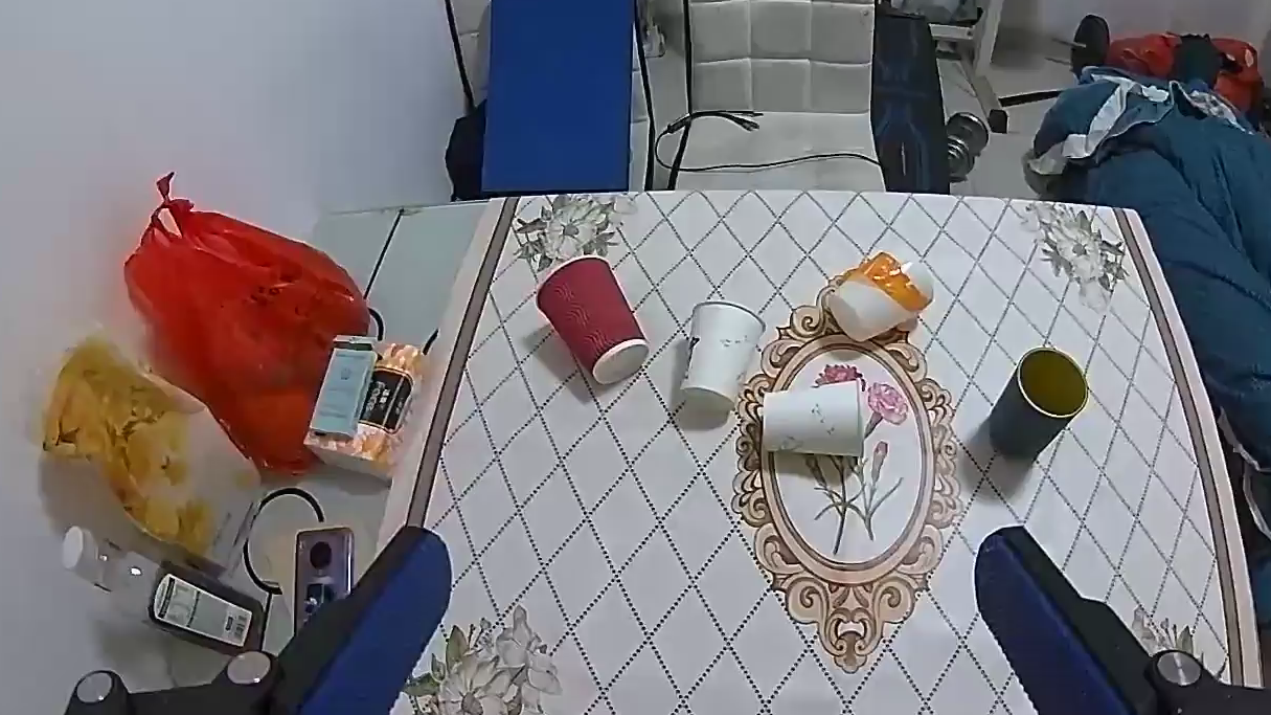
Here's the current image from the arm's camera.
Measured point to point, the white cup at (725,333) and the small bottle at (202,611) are 0.580 meters apart.
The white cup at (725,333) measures 0.060 meters across.
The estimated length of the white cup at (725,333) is 0.097 meters.
